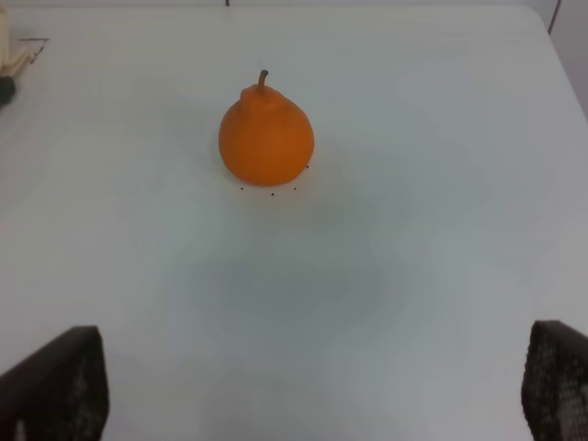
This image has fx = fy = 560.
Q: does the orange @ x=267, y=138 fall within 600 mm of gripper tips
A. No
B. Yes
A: B
